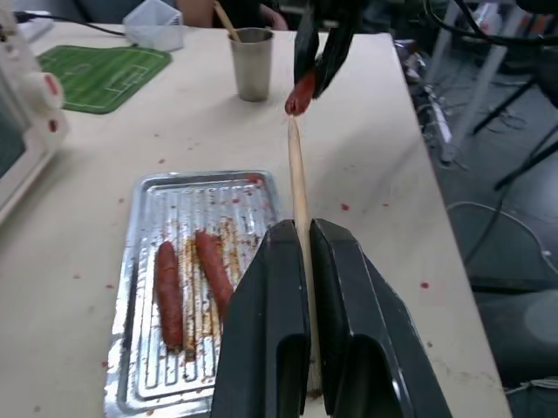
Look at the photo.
Question: Any idea how far the wooden skewer seen at (298, 192) is from the cup seen at (251, 64)? Give it in mm. Return JSON.
Answer: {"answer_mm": 411}

Question: Any idea how far the spot at pixel (316, 281) is from the spot at pixel (119, 61)? Give it in mm. Return JSON.
Answer: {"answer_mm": 662}

Question: Any idea how far the spot at pixel (42, 173) is from the spot at pixel (20, 404)? Give it in mm. Return JSON.
Answer: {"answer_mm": 254}

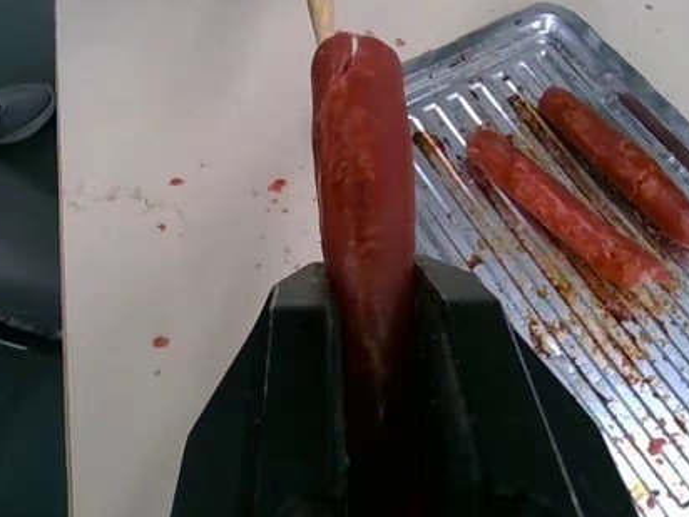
Question: Any idea how far the slim red-brown sausage seen at (362, 178) is from the spot at pixel (121, 368)? Give it in mm. Return JSON.
Answer: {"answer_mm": 205}

Question: Any idea how far the spot at pixel (653, 464) is from the spot at pixel (106, 92)? Give it in mm. Return JSON.
Answer: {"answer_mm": 284}

Question: Any idea how far the spot at pixel (121, 146) is from the spot at pixel (445, 79)? Give it in mm. Return JSON.
Answer: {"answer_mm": 153}

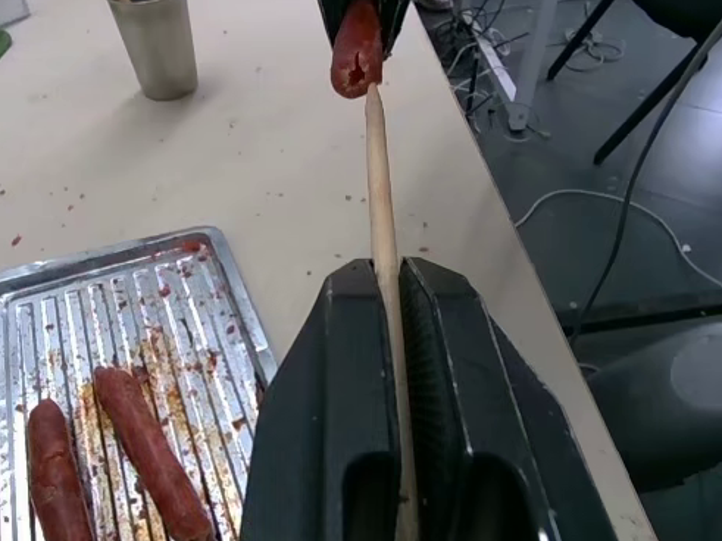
Question: Any idea how far the wooden skewer seen at (380, 212) is from the spot at pixel (91, 287)? Give it in mm. Return JSON.
Answer: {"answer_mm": 268}

Question: Any idea how far the metal cup seen at (156, 33) is from the spot at pixel (374, 190)? Give it in mm. Return JSON.
Answer: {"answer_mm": 396}

Question: Any idea how far the spot at pixel (596, 435) is from the spot at pixel (224, 375)? Give it in mm. Return JSON.
Answer: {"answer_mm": 177}

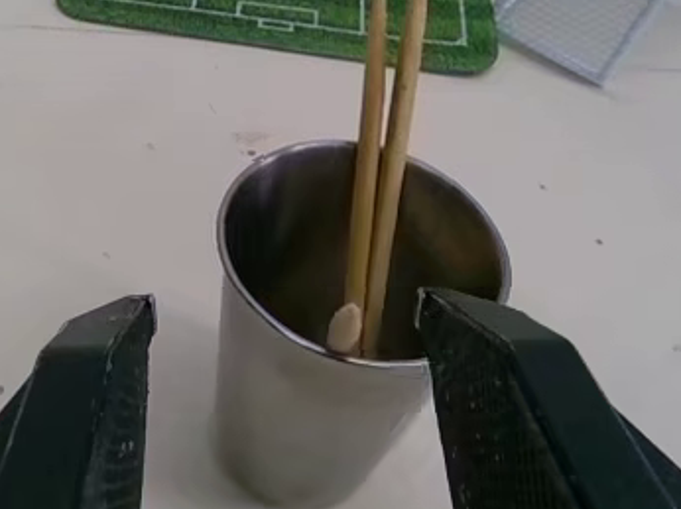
Question: Any idea how far the spot at pixel (483, 478) is from the cup seen at (308, 403)? Give it in mm. Return JSON.
Answer: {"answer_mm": 94}

Question: Any idea how far the spot at pixel (258, 342) is from the spot at pixel (648, 126)? Give it in mm. Return JSON.
Answer: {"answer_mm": 291}

Question: Any idea how far the spot at pixel (522, 445) is from the spot at pixel (8, 73)? Give it in mm. Return JSON.
Answer: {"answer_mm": 306}

